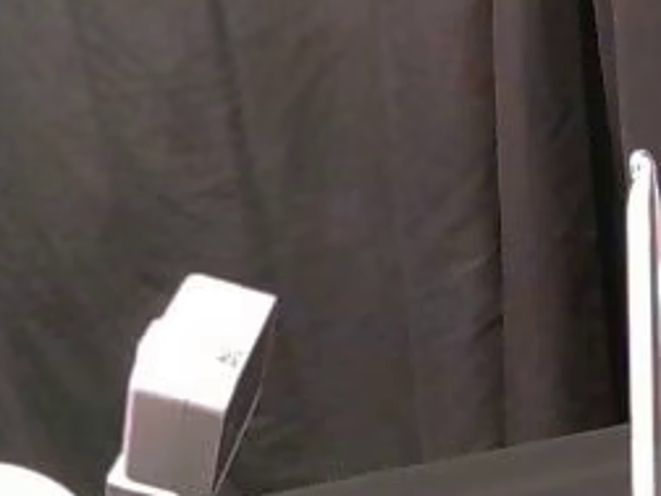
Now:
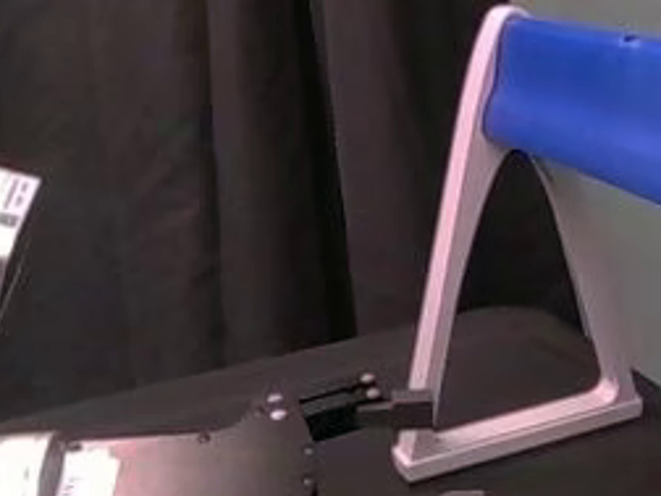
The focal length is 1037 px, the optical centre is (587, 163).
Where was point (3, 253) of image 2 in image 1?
[220, 402]
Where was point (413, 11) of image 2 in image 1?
out of view
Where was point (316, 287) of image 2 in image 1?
[601, 347]
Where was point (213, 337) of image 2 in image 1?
[496, 391]
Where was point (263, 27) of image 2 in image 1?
[551, 72]
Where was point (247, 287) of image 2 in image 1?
[531, 344]
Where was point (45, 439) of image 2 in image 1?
out of view
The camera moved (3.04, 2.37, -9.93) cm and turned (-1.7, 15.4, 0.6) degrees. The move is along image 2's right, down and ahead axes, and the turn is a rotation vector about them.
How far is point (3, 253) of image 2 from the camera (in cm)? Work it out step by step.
Match in image 1: (220, 402)
Lens distortion: small
Corrected for the turn = (220, 402) rotated by (1.7, -15.4, -0.6) degrees = (-129, 408)
Parallax in y = 408 - 253 = 155 px
Pixels from centre = 408 - 163 = 245 px
Depth = (focal length * move down - pixels from centre * move ahead) / parallax = (1037 * 2.37 - 245 * (-9.93)) / 155 = (2457.69 - (-2432.85)) / 155 = 4890.54 / 155 = 31.6 cm
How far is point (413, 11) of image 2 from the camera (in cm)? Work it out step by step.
Match in image 1: out of view, so can't triangulate
Depth by eye: about 104.0 cm
